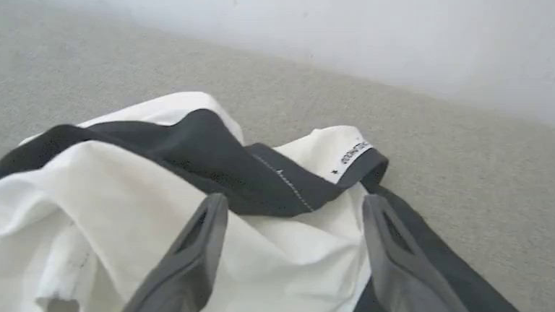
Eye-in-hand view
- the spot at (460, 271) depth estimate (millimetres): 235
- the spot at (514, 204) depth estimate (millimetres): 288
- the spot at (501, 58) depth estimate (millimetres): 433
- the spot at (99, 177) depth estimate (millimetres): 142
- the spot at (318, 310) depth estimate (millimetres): 197
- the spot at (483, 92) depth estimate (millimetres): 474
